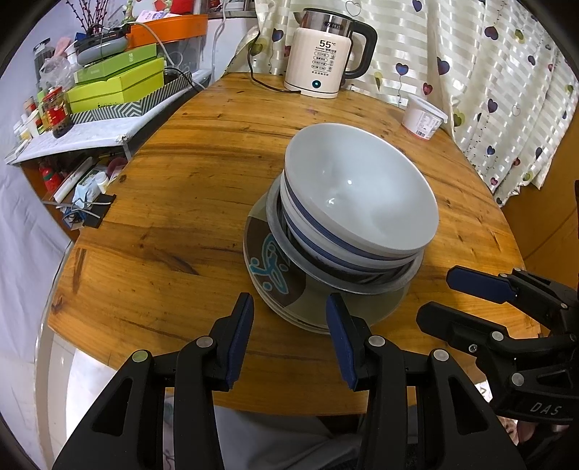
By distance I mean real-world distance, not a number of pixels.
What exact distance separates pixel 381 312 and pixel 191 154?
0.29 m

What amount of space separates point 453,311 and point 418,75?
0.81 metres

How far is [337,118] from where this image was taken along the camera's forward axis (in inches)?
15.60

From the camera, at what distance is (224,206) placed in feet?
0.74

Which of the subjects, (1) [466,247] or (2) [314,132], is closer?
(2) [314,132]

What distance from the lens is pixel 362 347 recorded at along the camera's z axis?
0.245 feet

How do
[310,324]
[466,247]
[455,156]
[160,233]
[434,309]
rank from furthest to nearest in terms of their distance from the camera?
[455,156] > [466,247] > [160,233] > [310,324] > [434,309]

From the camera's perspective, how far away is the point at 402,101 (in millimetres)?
596

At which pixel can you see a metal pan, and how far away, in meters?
(376,286), 0.127 meters

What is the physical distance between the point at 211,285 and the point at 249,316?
0.09m

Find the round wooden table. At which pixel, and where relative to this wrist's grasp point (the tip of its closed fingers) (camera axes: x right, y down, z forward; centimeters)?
[188,203], offset (-10.8, -7.8, 9.2)

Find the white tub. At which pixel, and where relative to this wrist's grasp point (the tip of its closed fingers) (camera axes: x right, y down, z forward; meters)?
(423, 116), offset (0.325, -0.336, 0.264)

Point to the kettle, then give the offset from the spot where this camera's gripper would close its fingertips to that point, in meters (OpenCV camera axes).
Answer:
(326, 54), offset (0.087, -0.459, 0.233)

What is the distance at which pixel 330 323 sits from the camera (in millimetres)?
104

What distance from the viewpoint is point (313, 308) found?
0.15 metres

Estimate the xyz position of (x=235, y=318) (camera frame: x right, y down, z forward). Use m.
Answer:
(-0.022, 0.032, 0.089)

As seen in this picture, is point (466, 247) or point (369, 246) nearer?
point (369, 246)

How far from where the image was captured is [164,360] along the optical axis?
68 mm

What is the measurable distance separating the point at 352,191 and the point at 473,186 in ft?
1.46

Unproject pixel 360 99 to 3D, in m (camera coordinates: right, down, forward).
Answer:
(0.212, -0.419, 0.528)

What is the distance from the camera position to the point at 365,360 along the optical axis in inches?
2.78

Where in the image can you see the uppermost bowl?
[362,188]
